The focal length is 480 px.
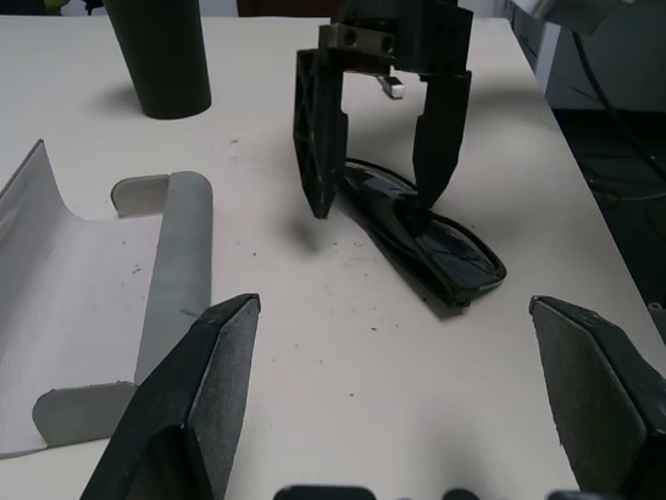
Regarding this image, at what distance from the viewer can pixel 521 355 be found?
19.0 cm

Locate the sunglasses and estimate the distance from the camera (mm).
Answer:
(422, 234), 232 mm

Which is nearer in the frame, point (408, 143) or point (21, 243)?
point (21, 243)

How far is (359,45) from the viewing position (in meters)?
0.20

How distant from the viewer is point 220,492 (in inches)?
3.38

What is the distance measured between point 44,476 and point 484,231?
0.722ft

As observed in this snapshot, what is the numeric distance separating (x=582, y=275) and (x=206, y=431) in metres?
0.20

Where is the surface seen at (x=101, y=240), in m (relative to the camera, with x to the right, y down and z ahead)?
(-0.125, -0.005, 0.266)

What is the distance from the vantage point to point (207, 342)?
91 mm

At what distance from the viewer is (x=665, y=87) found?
1723mm

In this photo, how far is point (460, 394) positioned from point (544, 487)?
4.1 centimetres

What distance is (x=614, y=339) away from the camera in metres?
0.09

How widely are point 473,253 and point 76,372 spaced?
179 mm

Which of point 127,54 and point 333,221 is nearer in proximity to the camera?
point 333,221

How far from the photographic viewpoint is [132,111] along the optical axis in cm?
42.9

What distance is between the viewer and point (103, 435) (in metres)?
0.17

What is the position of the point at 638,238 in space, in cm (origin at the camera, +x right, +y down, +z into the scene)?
(86.7, -3.4, 132.8)

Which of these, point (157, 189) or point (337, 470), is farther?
point (157, 189)
